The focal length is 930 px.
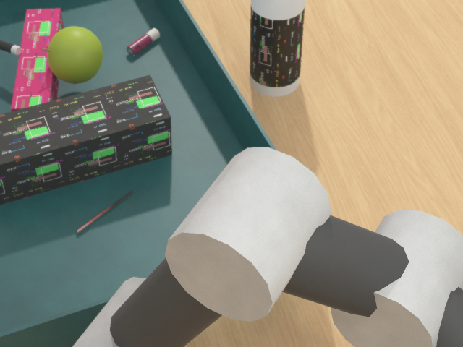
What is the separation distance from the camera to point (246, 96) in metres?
1.162

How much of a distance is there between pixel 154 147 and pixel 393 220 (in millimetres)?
466

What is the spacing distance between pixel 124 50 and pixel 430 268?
2.293 feet

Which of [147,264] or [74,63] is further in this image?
[74,63]

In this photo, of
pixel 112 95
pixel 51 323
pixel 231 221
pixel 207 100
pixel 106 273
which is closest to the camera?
pixel 231 221

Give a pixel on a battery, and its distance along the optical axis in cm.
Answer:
(142, 42), 121.2 cm

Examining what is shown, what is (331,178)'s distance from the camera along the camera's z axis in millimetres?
1065

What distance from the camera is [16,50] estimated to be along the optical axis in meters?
1.147

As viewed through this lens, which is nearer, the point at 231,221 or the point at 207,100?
the point at 231,221

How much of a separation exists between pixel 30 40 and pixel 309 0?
0.391 meters

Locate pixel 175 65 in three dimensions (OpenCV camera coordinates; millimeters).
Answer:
(-72, -140, 1199)

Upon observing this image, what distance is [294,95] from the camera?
1.163 meters

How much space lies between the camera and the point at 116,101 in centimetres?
104.9

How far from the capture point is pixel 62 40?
1.098 metres

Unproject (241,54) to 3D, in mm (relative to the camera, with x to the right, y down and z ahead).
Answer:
(13, -156, 1218)

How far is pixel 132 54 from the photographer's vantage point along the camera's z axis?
120.7cm

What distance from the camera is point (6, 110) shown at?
1141 mm

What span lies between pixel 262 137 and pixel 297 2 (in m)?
0.172
